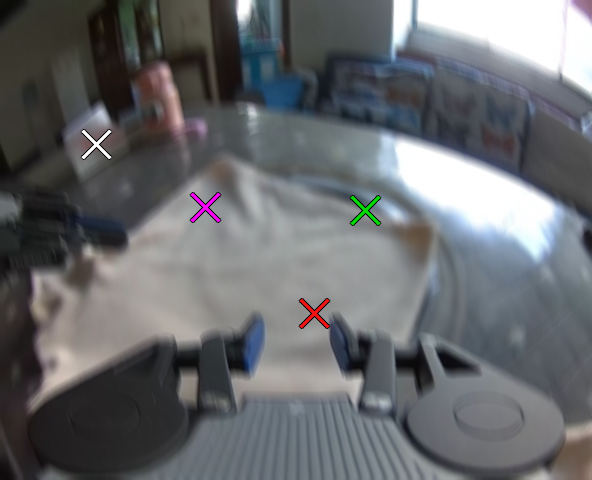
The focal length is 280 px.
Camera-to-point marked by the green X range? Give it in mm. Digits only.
292

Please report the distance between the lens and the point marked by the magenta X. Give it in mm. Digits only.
300

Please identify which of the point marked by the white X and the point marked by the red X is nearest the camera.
point marked by the red X

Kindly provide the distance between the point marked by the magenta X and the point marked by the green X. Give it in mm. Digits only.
179

